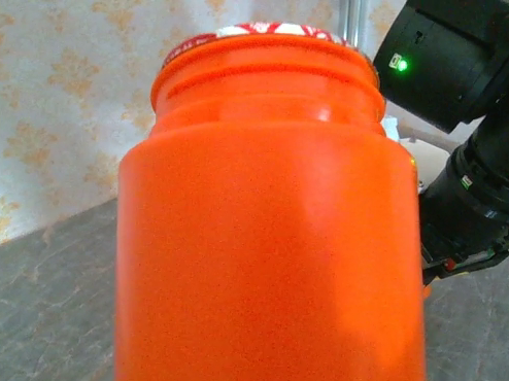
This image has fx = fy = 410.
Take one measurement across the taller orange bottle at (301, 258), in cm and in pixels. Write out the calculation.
Physical size ~ 4.7 cm
Opposite edges: (116, 258), (420, 258)
Size in pixels = 420 - 116 = 304 px
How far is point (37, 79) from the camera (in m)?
0.441
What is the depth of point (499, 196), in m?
0.228
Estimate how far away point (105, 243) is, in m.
0.474
